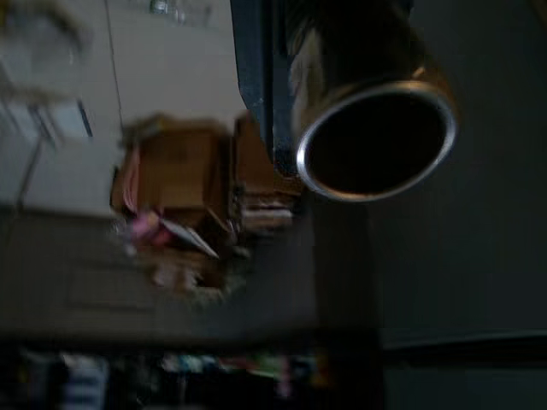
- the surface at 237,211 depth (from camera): 111 centimeters
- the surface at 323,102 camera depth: 6 centimeters
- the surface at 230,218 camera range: 118 centimeters
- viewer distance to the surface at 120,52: 94 centimeters
